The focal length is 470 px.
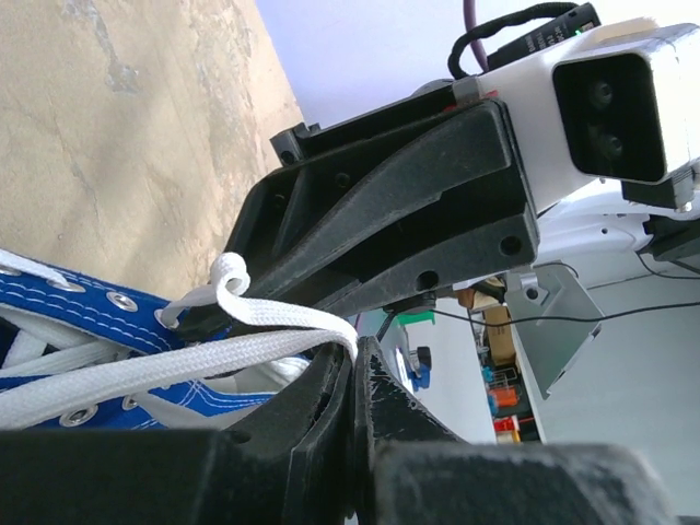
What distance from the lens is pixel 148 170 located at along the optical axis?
28.5cm

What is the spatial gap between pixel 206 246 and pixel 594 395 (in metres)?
3.531

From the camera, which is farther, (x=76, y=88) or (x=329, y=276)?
(x=76, y=88)

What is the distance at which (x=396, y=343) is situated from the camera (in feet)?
3.044

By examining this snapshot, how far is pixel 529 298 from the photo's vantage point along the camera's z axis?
38.45 inches

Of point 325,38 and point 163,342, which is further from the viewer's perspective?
point 325,38

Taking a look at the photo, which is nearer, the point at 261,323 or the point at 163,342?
the point at 261,323

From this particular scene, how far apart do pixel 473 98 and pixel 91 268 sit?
183 millimetres

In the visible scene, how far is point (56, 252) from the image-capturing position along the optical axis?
0.206 metres

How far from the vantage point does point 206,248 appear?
0.328 meters

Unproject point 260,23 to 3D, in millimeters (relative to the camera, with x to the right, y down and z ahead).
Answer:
(-107, -288, 574)

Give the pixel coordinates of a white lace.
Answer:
(269, 317)

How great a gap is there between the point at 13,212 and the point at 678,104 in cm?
23.7

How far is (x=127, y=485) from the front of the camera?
31 millimetres

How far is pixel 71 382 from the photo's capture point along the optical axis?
0.360ft

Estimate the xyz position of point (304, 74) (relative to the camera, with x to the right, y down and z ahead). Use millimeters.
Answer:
(-61, -258, 652)

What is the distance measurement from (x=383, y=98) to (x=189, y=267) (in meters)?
0.471

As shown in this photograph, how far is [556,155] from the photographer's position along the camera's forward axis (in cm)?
16.9
